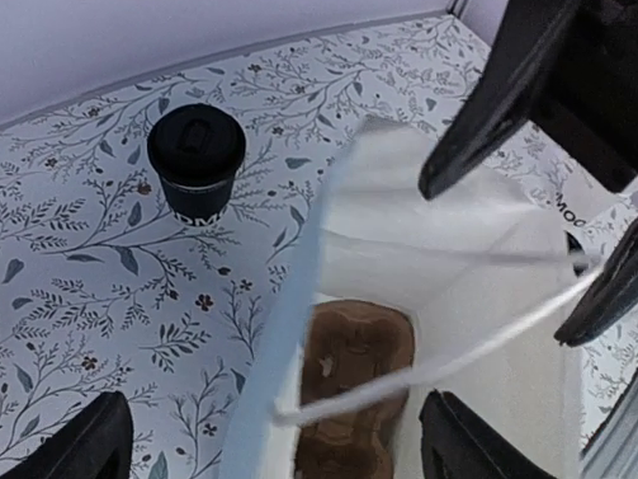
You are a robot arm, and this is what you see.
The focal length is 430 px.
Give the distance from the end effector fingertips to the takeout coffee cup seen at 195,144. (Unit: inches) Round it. around 12 inches
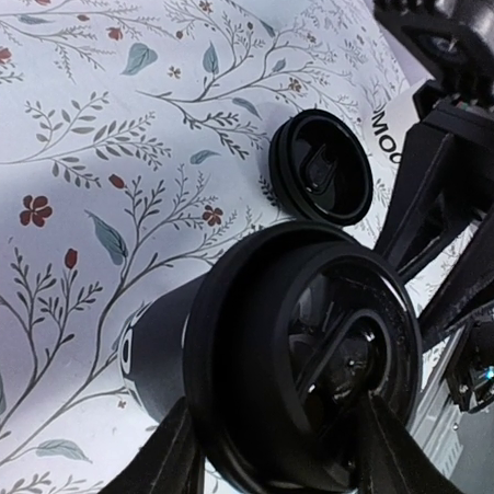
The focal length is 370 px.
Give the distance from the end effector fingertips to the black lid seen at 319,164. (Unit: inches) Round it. around 8 inches
